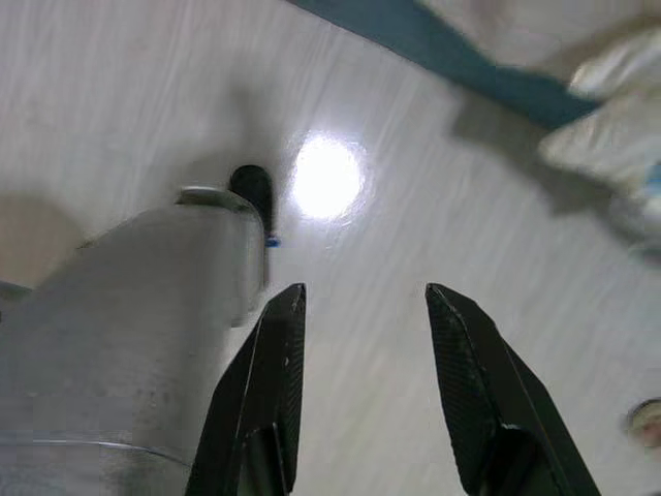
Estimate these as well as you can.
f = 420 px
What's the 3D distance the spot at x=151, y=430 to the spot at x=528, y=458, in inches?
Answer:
3.3 inches
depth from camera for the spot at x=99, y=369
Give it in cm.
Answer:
10.9 centimeters
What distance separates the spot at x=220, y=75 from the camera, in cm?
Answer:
56.7 centimeters
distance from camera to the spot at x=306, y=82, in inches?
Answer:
22.8 inches
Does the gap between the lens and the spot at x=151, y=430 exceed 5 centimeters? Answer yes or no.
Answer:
Yes
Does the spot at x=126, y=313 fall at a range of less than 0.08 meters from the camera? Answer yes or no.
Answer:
No
